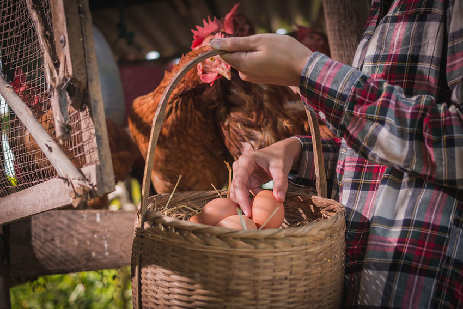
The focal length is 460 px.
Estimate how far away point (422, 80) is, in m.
0.628
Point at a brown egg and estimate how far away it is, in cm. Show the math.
Pixel: (236, 223)
Opposite edges: (217, 222), (255, 224)
Size in pixels = sqrt((255 - 217)**2 + (224 - 222)**2) = 38 px
Real size ~ 5.3 cm
Distance from the camera = focal length * real size / size in pixels = 460 * 5.3 / 38 = 64.2 cm
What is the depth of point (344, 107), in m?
0.575
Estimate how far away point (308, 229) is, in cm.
55.2
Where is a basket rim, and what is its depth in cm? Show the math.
Pixel: (251, 232)
Opposite edges: (142, 228), (343, 223)
Size in pixels = sqrt((343 - 142)**2 + (228 - 223)**2) = 201 px
Real size ~ 23.7 cm
Distance from the camera = focal length * real size / size in pixels = 460 * 23.7 / 201 = 54.2 cm
